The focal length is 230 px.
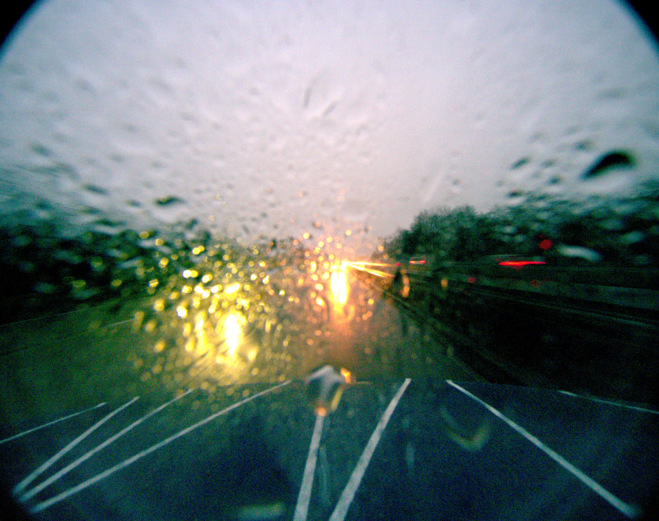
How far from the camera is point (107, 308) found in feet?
30.8

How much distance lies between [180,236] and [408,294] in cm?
2485

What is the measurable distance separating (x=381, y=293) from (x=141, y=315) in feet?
30.6

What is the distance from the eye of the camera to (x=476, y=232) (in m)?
45.9

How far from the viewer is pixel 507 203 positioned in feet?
128

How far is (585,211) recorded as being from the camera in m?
32.9

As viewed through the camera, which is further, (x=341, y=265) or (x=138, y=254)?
(x=341, y=265)

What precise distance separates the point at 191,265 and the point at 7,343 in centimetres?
1642

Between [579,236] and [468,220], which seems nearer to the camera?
[579,236]

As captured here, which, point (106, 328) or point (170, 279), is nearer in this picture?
point (106, 328)

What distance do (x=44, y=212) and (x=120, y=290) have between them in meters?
4.61

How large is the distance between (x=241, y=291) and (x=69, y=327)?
4733 mm

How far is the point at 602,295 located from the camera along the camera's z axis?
266 cm

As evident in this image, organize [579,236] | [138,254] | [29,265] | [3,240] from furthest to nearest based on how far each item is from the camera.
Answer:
[579,236]
[138,254]
[29,265]
[3,240]

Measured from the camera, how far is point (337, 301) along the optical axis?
376 inches

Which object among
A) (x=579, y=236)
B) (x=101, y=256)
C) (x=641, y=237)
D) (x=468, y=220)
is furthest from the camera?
(x=468, y=220)

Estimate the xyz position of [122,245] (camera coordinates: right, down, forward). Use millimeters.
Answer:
(-14243, -1196, 15857)

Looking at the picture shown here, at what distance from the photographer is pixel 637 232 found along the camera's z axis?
2832 cm

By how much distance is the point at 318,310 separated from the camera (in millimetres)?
7728

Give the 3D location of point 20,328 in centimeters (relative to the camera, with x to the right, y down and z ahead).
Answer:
(-899, 190, 672)

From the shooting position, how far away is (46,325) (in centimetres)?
699

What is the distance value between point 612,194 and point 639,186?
6728mm

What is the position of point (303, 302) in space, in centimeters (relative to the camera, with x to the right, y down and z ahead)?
(-111, 161, 954)
